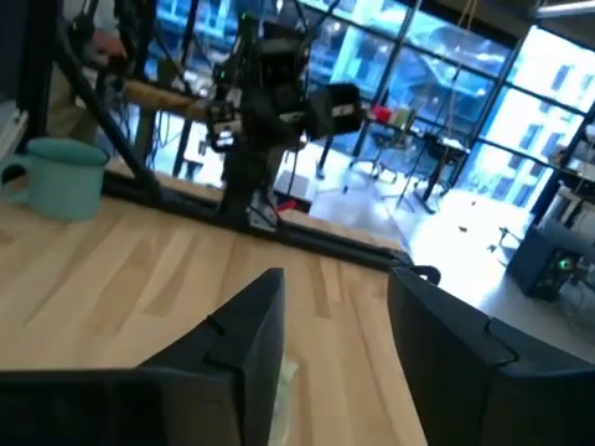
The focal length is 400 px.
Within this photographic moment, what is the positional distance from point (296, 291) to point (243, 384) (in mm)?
571

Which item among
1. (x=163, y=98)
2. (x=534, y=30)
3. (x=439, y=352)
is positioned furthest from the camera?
(x=534, y=30)

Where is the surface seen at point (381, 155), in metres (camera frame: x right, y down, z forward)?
(0.864, -0.697, 4.154)

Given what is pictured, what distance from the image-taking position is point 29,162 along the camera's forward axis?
21.93 inches

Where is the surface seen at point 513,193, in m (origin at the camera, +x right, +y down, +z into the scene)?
(2.461, -0.332, 4.522)

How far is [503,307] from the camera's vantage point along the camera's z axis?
2761mm

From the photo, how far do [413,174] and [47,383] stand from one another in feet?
14.424

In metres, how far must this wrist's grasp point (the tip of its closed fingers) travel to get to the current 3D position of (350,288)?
0.594

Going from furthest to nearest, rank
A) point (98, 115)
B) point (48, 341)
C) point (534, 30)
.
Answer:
point (534, 30)
point (98, 115)
point (48, 341)

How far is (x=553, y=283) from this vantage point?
10.070ft

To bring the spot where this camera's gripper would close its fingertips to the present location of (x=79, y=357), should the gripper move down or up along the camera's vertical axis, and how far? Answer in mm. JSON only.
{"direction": "down", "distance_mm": 113}

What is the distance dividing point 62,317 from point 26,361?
65mm

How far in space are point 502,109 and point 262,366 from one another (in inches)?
194.88

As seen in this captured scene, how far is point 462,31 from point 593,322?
9.911 feet

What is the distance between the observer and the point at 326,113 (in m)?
0.465

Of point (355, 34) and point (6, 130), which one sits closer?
point (6, 130)

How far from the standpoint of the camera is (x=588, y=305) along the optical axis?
3.079m

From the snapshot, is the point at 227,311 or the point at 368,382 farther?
the point at 368,382

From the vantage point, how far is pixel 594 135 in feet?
11.550

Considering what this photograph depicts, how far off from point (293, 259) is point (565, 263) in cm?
309.0

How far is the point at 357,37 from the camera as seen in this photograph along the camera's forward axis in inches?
164.91

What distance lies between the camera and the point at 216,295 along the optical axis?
55.6 cm

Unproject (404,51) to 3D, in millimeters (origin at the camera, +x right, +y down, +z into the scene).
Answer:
(1129, -1805, 4202)

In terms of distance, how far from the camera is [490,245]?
381.3 cm

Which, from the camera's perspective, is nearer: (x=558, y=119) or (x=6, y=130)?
(x=6, y=130)

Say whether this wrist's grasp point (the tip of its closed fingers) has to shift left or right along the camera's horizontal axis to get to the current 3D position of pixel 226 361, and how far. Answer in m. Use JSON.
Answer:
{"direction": "left", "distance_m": 0.024}

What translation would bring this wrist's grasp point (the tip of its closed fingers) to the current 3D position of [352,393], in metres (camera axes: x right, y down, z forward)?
(0.051, 0.181, 0.362)
